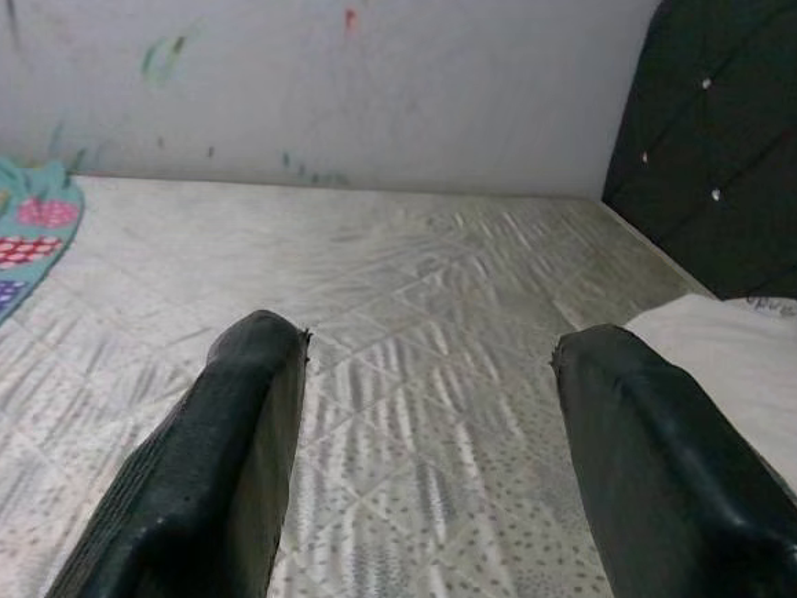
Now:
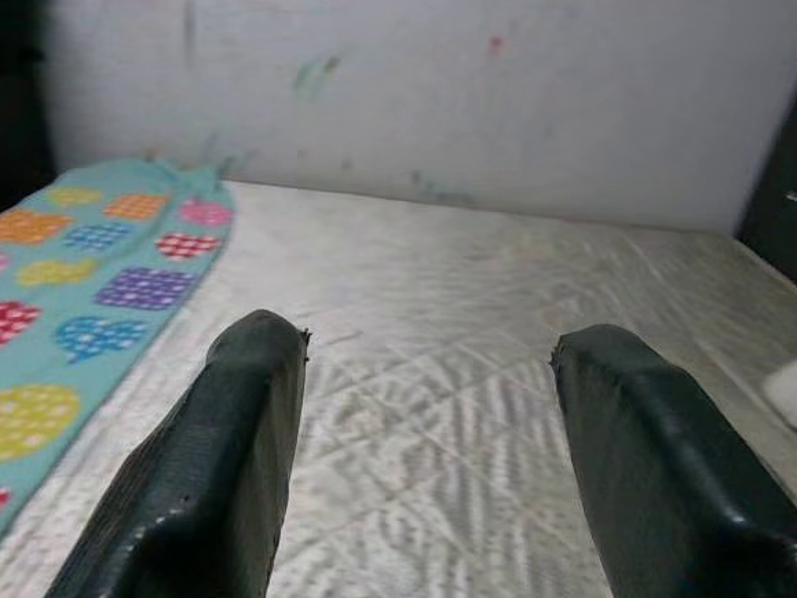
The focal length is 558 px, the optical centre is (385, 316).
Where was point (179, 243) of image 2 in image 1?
[13, 248]
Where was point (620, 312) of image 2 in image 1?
[484, 282]
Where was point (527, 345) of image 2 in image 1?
[386, 324]
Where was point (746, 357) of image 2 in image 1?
[601, 316]
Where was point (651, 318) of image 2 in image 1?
[514, 286]
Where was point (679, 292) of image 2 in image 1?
[544, 258]
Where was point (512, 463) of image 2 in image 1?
[356, 449]
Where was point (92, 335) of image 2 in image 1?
out of view
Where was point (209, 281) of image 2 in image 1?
[43, 288]
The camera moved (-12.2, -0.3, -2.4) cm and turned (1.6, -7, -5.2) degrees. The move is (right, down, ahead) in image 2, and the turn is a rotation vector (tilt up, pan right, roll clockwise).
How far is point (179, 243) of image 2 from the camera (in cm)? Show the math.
Same point in image 1: (13, 248)
Lens distortion: small
With the camera's turn undone = (13, 248) rotated by (-1.6, 7, 5.2) degrees = (112, 240)
Shift in x = 112 - 179 = -67 px
Pixels from centre = 112 - 385 = -273 px
Depth = (focal length * move right - pixels from centre * move ahead) / shift = (558 * (-12.2) - (-273) * (-2.4)) / (-67) = (-6807.6 - 655.2) / (-67) = -7462.8 / (-67) = 111.4 cm
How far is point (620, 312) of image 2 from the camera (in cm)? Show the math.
Same point in image 1: (484, 282)
Lens distortion: small
With the camera's turn undone = (484, 282) rotated by (-1.6, 7, 5.2) degrees = (558, 309)
Shift in x = 558 - 620 = -62 px
Pixels from centre = 558 - 385 = 173 px
Depth = (focal length * move right - pixels from centre * move ahead) / shift = (558 * (-12.2) - 173 * (-2.4)) / (-62) = (-6807.6 - (-415.2)) / (-62) = -6392.4 / (-62) = 103.1 cm
